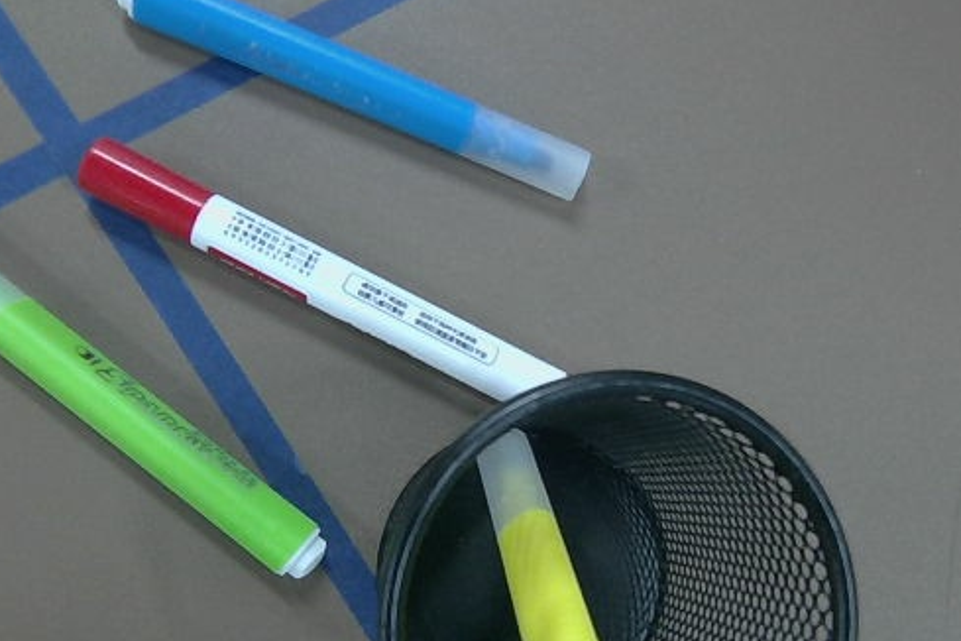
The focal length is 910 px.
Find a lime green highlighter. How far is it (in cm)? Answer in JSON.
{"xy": [10, 321], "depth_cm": 22.2}
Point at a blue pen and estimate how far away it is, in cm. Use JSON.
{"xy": [164, 0], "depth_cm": 23.8}
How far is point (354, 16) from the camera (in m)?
0.261
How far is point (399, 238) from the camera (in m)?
0.257
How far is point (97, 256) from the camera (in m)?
0.240
